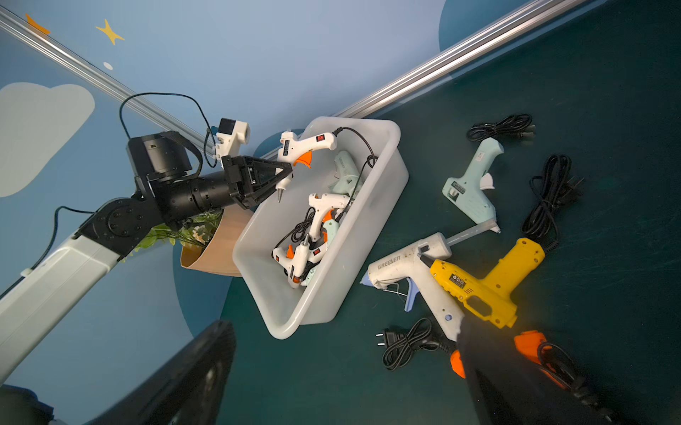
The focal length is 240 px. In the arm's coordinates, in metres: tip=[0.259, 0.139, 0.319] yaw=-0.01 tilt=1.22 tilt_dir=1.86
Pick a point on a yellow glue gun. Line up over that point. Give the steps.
Yellow glue gun: at (483, 295)
Spot straight below the gripper: (501, 378)
Error right in the picture ≈ 0.013 m, after correcting for the viewing angle (in raw pixels, the point is left of the landing spot)
Error up in the picture ≈ 0.082 m
Picture right, in the arm's axes = (cos(yaw), sin(yaw)) = (cos(-0.01), sin(-0.01)) = (1.000, -0.010)
Picture up, in the arm's axes = (-sin(yaw), cos(yaw)) = (0.010, 1.000)
Move = error right × picture right + error up × picture up = 0.013 × (1.000, -0.010) + 0.082 × (0.010, 1.000) = (0.014, 0.082) m
New position = tip + move = (0.259, 0.139) + (0.014, 0.082) = (0.273, 0.221) m
Distance to move = √(0.014² + 0.082²) = 0.083 m
Lined up before the move (within 0.02 m)? 0.083 ≥ 0.02, so no
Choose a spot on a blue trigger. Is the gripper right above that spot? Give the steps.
Blue trigger: at (412, 291)
Spot straight below the gripper: (501, 378)
Error right in the picture ≈ -0.085 m
Error up in the picture ≈ 0.109 m
Picture right, in the arm's axes = (cos(yaw), sin(yaw)) = (cos(-0.01), sin(-0.01)) = (1.000, -0.010)
Picture up, in the arm's axes = (-sin(yaw), cos(yaw)) = (0.010, 1.000)
Move = error right × picture right + error up × picture up = -0.085 × (1.000, -0.010) + 0.109 × (0.010, 1.000) = (-0.084, 0.110) m
New position = tip + move = (0.259, 0.139) + (-0.084, 0.110) = (0.175, 0.249) m
Distance to move = √((-0.084)² + 0.110²) = 0.138 m
Lined up (within 0.02 m)? 0.138 ≥ 0.02, so no
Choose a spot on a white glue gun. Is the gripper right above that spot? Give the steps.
White glue gun: at (296, 149)
Spot straight below the gripper: (501, 378)
Error right in the picture ≈ -0.177 m
Error up in the picture ≈ 0.309 m
Picture right, in the arm's axes = (cos(yaw), sin(yaw)) = (cos(-0.01), sin(-0.01)) = (1.000, -0.010)
Picture up, in the arm's axes = (-sin(yaw), cos(yaw)) = (0.010, 1.000)
Move = error right × picture right + error up × picture up = -0.177 × (1.000, -0.010) + 0.309 × (0.010, 1.000) = (-0.174, 0.311) m
New position = tip + move = (0.259, 0.139) + (-0.174, 0.311) = (0.085, 0.450) m
Distance to move = √((-0.174)² + 0.311²) = 0.356 m
Lined up (within 0.02 m)? 0.356 ≥ 0.02, so no
